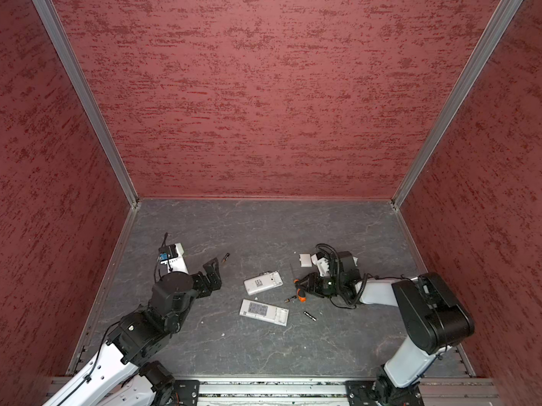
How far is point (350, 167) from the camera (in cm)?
113.9
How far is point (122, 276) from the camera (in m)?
1.004
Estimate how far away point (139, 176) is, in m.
1.177
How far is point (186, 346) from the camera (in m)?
0.838
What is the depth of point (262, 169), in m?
1.137
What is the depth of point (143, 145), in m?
1.064
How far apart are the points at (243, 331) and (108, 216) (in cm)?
68.2
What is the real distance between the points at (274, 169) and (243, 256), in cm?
38.2
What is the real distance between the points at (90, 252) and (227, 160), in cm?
60.1
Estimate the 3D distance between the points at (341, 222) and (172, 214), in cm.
72.2
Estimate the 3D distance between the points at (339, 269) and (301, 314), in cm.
21.8
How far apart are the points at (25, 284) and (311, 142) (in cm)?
97.1
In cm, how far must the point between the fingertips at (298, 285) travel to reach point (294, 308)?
8.2
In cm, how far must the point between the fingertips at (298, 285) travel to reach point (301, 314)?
9.7
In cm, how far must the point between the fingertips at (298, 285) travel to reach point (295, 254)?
14.1
